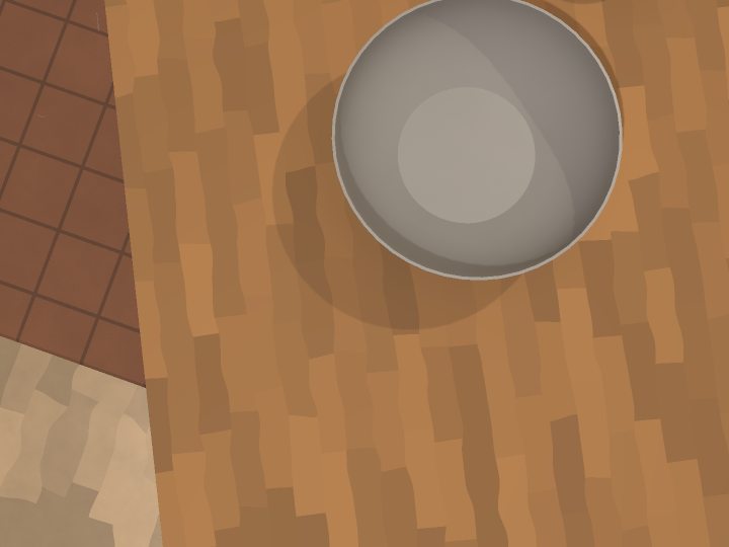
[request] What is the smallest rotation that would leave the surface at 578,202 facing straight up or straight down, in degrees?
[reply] 58
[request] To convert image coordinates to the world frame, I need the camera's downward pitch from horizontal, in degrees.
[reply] 86
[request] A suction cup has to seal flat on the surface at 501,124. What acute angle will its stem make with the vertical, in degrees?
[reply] 0
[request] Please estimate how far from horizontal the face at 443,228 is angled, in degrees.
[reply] 37
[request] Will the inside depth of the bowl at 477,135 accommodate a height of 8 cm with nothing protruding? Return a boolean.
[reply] false
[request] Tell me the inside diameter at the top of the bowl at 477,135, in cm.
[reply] 16
